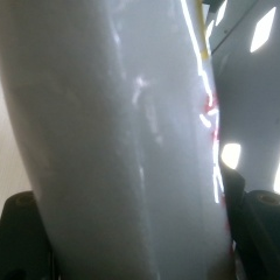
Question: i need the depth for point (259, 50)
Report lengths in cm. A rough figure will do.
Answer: approximately 237 centimeters

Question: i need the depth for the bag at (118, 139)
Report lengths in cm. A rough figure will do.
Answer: approximately 6 centimeters

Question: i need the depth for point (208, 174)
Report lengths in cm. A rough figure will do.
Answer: approximately 7 centimeters

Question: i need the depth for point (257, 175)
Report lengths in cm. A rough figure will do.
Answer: approximately 225 centimeters

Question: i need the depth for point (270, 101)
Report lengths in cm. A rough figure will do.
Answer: approximately 225 centimeters

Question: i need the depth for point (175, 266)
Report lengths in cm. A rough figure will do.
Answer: approximately 7 centimeters

